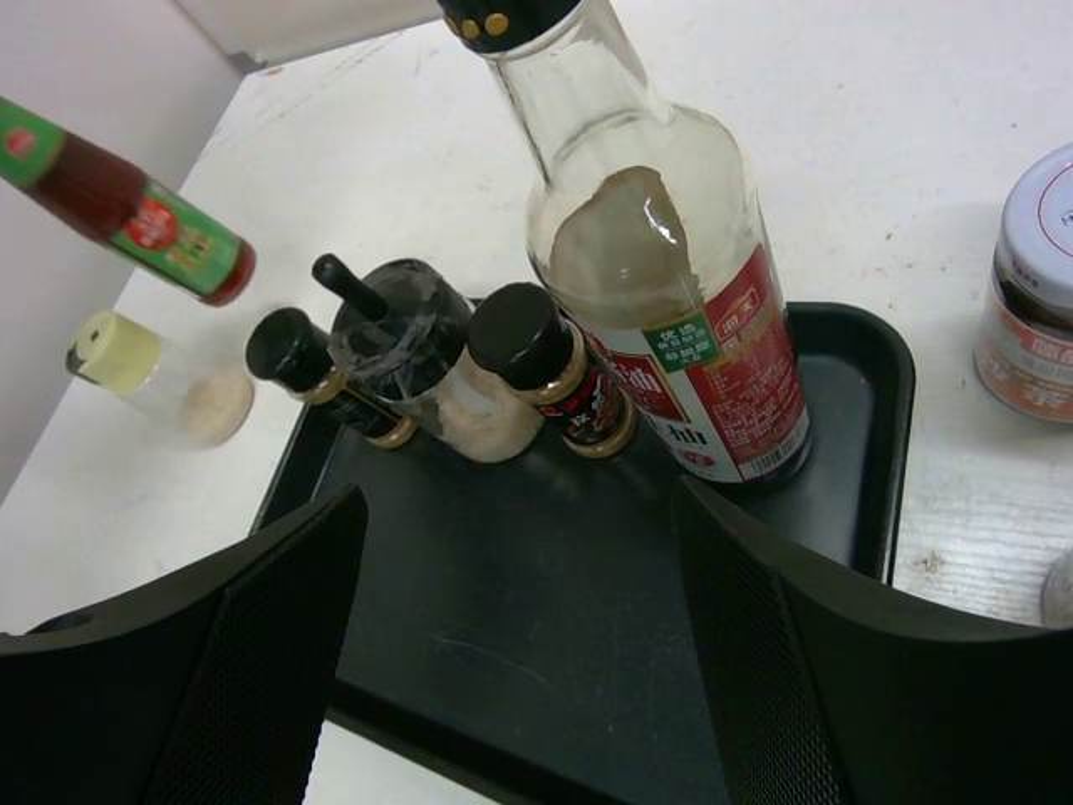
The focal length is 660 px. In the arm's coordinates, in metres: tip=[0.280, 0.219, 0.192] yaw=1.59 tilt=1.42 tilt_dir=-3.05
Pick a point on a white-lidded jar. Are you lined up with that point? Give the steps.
White-lidded jar: pixel (1026, 334)
Spot straight below the gripper: (710, 635)
Offset right in the picture: about 0.135 m
Offset up in the picture: about 0.072 m
Picture right, in the arm's axes = (cos(yaw), sin(yaw)) = (cos(1.59), sin(1.59)) = (-0.019, 1.000)
Picture up, in the arm's axes = (-sin(yaw), cos(yaw)) = (-1.000, -0.019)
Move = offset right * picture right + offset up * picture up = 0.135 * (-0.019, 1.000) + 0.072 * (-1.000, -0.019) = (-0.075, 0.134) m
New position = tip + move = (0.280, 0.219) + (-0.075, 0.134) = (0.205, 0.353) m
Distance to move = sqrt((-0.075)^2 + 0.134^2) = 0.154 m
Lined up (within 0.02 m)? 0.154 >= 0.02, so no
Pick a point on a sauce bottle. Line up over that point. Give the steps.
Sauce bottle: pixel (91, 188)
Spot straight below the gripper: (710, 635)
Offset right in the picture: about -0.264 m
Offset up in the picture: about 0.232 m
Picture right, in the arm's axes = (cos(yaw), sin(yaw)) = (cos(1.59), sin(1.59)) = (-0.019, 1.000)
Picture up, in the arm's axes = (-sin(yaw), cos(yaw)) = (-1.000, -0.019)
Move = offset right * picture right + offset up * picture up = -0.264 * (-0.019, 1.000) + 0.232 * (-1.000, -0.019) = (-0.227, -0.268) m
New position = tip + move = (0.280, 0.219) + (-0.227, -0.268) = (0.053, -0.049) m
Distance to move = sqrt((-0.227)^2 + (-0.268)^2) = 0.351 m
Lined up before the move (within 0.02 m)? 0.351 >= 0.02, so no
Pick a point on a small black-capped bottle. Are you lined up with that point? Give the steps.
Small black-capped bottle: pixel (523, 342)
Spot straight below the gripper: (710, 635)
Offset right in the picture: about -0.031 m
Offset up in the picture: about 0.094 m
Picture right, in the arm's axes = (cos(yaw), sin(yaw)) = (cos(1.59), sin(1.59)) = (-0.019, 1.000)
Picture up, in the arm's axes = (-sin(yaw), cos(yaw)) = (-1.000, -0.019)
Move = offset right * picture right + offset up * picture up = -0.031 * (-0.019, 1.000) + 0.094 * (-1.000, -0.019) = (-0.093, -0.033) m
New position = tip + move = (0.280, 0.219) + (-0.093, -0.033) = (0.187, 0.186) m
Distance to move = sqrt((-0.093)^2 + (-0.033)^2) = 0.099 m
Lined up (within 0.02 m)? 0.099 >= 0.02, so no
